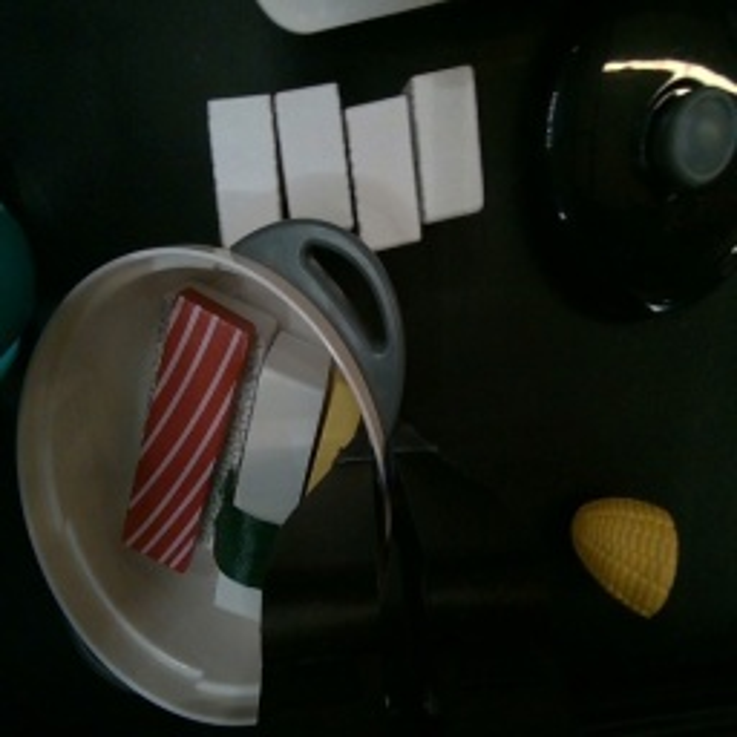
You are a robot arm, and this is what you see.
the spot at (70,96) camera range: 18 cm.
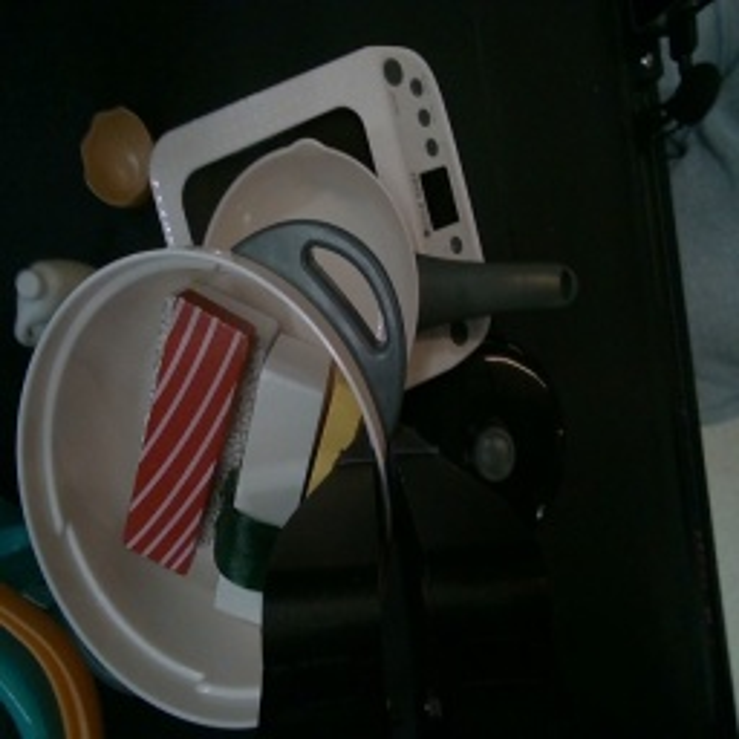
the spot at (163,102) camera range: 29 cm.
